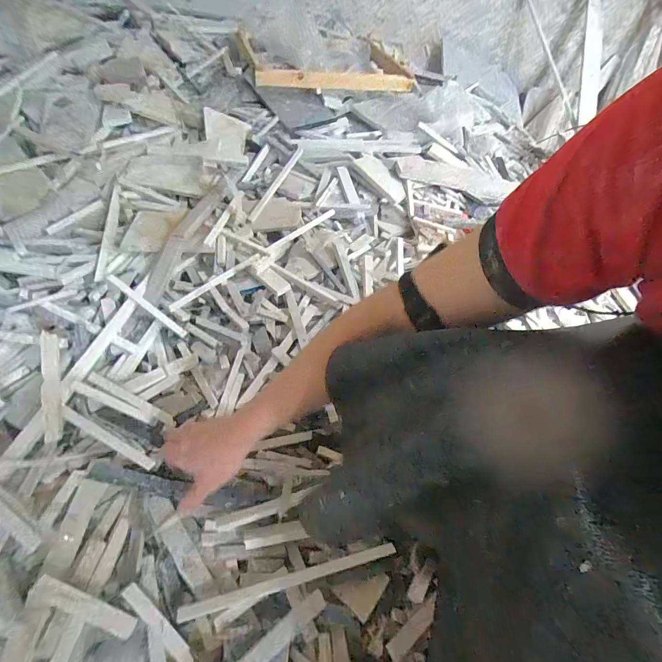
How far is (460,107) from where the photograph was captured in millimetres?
1299

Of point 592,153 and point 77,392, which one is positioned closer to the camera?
point 592,153

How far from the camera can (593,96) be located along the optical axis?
1.825m

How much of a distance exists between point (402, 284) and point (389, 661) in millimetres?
441

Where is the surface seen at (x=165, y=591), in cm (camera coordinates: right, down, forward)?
(-19.9, 31.4, 40.7)

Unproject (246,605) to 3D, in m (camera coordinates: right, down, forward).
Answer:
(-0.101, 0.332, 0.409)

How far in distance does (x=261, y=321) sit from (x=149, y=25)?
4.705 feet

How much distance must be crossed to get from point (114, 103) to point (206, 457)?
3.574 ft

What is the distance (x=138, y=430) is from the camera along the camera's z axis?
20.37 inches

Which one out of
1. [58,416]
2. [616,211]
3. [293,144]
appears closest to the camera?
[616,211]

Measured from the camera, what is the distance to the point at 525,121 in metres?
1.747

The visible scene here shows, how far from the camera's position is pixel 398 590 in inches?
17.53

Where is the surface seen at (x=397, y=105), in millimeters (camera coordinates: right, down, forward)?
(229, -779, 1170)

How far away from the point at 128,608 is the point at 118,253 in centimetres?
60.5

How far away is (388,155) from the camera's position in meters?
1.070

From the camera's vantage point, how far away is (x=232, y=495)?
1.600 ft

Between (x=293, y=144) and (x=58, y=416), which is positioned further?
(x=293, y=144)

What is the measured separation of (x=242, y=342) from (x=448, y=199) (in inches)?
30.12

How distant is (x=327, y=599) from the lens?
42.6 cm

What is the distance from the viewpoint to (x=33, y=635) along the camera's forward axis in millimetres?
359

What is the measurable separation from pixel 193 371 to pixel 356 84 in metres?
1.083

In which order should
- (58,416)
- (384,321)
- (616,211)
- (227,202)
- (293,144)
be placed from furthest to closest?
(293,144)
(227,202)
(58,416)
(384,321)
(616,211)

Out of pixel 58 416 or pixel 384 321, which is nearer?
pixel 384 321
